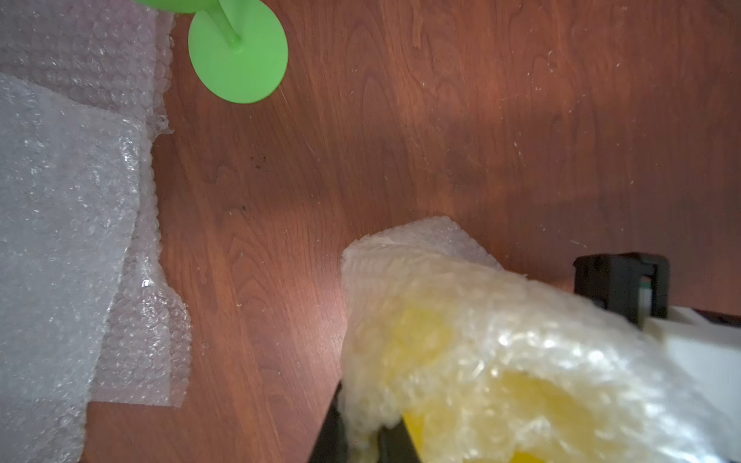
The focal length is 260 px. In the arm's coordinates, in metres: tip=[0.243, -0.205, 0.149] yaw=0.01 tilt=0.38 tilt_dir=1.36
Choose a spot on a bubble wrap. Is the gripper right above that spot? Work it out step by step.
Bubble wrap: pixel (70, 148)
Going straight down, the gripper lands at: (366, 383)
Gap right in the picture ~ -0.207 m
Gap up in the picture ~ 0.101 m
Picture right, in the arm's axes = (cos(yaw), sin(yaw)) = (cos(0.01), sin(0.01)) = (1.000, 0.010)
Picture up, in the arm's axes = (-sin(yaw), cos(yaw)) = (-0.010, 1.000)
Move = gap right * picture right + gap up * picture up = -0.207 * (1.000, 0.010) + 0.101 * (-0.010, 1.000) = (-0.208, 0.099) m
Goal = tip + move = (0.243, -0.205) + (-0.208, 0.099) = (0.035, -0.106) m
Length of the move = sqrt((-0.208)**2 + 0.099**2) = 0.230 m
Lined up (within 0.02 m)? 0.230 >= 0.02, so no
